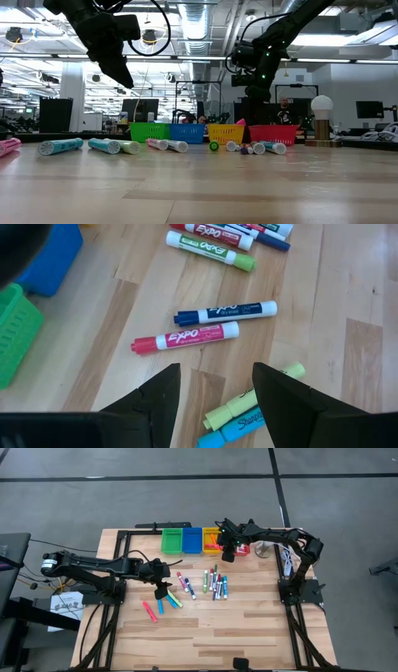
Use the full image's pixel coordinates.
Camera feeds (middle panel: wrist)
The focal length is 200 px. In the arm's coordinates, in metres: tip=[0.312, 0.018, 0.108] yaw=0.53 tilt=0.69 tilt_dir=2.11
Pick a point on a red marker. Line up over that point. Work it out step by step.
Red marker: at (185, 338)
Spot straight below the gripper: (210, 392)
Gap right in the picture ≈ -0.027 m
Gap up in the picture ≈ 0.055 m
Picture right, in the arm's axes = (cos(yaw), sin(yaw)) = (cos(0.53), sin(0.53)) = (0.863, 0.506)
Picture up, in the arm's axes = (-sin(yaw), cos(yaw)) = (-0.506, 0.863)
Move = gap right × picture right + gap up × picture up = -0.027 × (0.863, 0.506) + 0.055 × (-0.506, 0.863) = (-0.051, 0.034) m
New position = tip + move = (0.312, 0.018) + (-0.051, 0.034) = (0.261, 0.052) m
Length of the move = √((-0.051)² + 0.034²) = 0.061 m
Lined up already (within 0.02 m)? 0.061 ≥ 0.02, so no
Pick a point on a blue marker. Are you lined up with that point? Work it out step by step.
Blue marker: at (225, 312)
Spot straight below the gripper: (210, 392)
Gap right in the picture ≈ 0.018 m
Gap up in the picture ≈ 0.087 m
Picture right, in the arm's axes = (cos(yaw), sin(yaw)) = (cos(0.53), sin(0.53)) = (0.863, 0.506)
Picture up, in the arm's axes = (-sin(yaw), cos(yaw)) = (-0.506, 0.863)
Move = gap right × picture right + gap up × picture up = 0.018 × (0.863, 0.506) + 0.087 × (-0.506, 0.863) = (-0.028, 0.084) m
New position = tip + move = (0.312, 0.018) + (-0.028, 0.084) = (0.284, 0.102) m
Length of the move = √((-0.028)² + 0.084²) = 0.089 m
Lined up (within 0.02 m)? 0.089 ≥ 0.02, so no
